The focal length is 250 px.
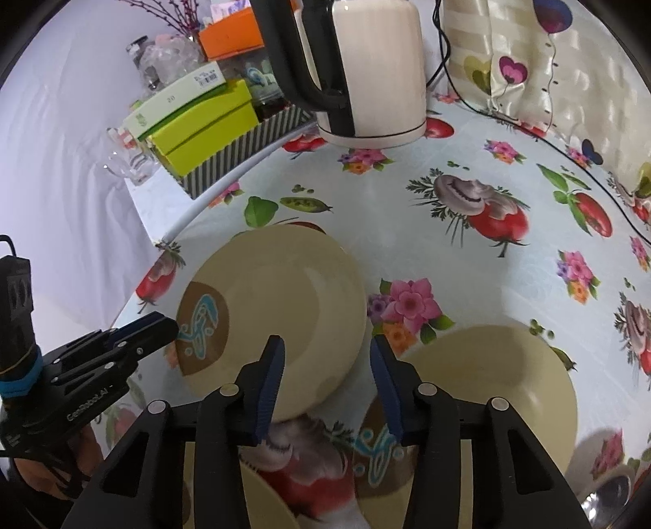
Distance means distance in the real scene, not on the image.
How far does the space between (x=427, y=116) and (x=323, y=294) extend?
304mm

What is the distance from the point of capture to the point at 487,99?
257 millimetres

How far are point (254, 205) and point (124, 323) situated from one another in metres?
0.205

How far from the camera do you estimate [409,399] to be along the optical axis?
0.073 m

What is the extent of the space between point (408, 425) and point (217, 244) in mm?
229

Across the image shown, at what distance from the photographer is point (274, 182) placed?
25.9 cm

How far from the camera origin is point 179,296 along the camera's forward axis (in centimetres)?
21.4

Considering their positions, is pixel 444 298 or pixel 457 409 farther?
pixel 444 298

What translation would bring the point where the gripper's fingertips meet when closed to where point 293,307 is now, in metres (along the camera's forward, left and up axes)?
(0.044, 0.023, 0.015)

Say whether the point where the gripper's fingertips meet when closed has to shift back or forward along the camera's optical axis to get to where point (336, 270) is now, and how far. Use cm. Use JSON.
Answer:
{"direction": "forward", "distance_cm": 4.0}

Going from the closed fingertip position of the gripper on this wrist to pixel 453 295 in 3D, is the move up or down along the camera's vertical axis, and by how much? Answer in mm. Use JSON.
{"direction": "up", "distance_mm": 24}

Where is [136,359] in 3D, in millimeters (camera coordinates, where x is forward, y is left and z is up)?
(124, 124, -54)

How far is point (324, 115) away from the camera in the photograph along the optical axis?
244 millimetres

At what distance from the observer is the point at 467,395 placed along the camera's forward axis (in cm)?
11.7

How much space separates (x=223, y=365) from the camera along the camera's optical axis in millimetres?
159

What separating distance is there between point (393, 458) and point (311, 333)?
0.094 meters

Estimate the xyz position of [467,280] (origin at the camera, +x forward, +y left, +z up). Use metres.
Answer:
(0.159, -0.102, -0.003)

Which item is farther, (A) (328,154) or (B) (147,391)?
(A) (328,154)

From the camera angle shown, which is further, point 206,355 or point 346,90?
point 346,90

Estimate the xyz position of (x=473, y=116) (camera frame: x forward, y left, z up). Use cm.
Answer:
(26.9, -22.3, 24.1)

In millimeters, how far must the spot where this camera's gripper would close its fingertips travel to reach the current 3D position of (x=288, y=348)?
40

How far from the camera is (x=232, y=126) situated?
0.292 meters

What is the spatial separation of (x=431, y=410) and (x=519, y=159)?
12.23 inches

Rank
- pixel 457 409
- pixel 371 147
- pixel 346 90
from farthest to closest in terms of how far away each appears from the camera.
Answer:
pixel 371 147
pixel 346 90
pixel 457 409

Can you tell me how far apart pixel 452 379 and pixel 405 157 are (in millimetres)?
221

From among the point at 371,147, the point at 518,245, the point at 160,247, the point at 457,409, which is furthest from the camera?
the point at 160,247

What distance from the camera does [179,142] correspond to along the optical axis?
25.7 cm
